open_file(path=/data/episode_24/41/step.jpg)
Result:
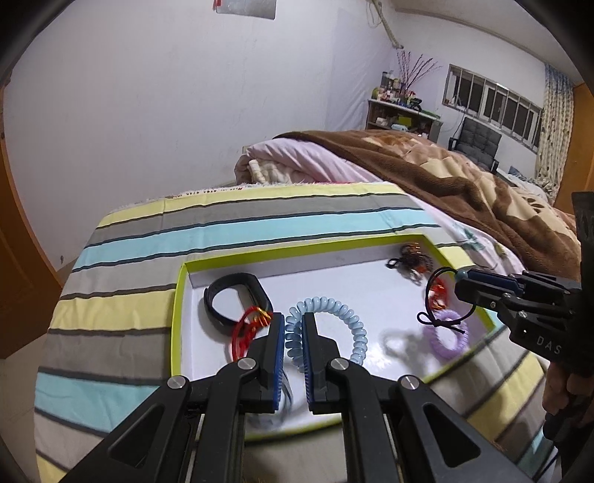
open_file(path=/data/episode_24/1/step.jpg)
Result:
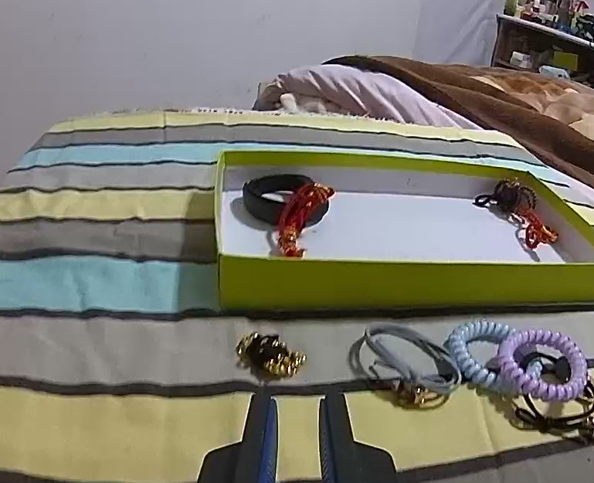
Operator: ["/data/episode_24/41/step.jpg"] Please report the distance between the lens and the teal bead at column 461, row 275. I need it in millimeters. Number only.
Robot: 155
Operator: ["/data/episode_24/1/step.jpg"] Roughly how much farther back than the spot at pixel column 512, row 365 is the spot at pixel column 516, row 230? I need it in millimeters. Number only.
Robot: 155
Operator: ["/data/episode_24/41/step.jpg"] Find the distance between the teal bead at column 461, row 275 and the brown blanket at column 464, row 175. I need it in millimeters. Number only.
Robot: 712
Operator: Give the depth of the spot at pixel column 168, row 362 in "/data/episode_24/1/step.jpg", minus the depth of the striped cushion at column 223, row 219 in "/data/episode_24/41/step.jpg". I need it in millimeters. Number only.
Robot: -86
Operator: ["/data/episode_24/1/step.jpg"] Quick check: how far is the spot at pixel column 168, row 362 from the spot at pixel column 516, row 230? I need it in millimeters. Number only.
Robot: 295
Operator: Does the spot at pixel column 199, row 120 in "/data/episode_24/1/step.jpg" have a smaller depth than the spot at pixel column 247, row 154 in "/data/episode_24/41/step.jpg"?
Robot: Yes.
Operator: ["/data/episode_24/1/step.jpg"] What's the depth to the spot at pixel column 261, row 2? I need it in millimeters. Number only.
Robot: 1409
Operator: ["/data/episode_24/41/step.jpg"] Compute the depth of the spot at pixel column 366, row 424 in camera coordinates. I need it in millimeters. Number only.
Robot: 50
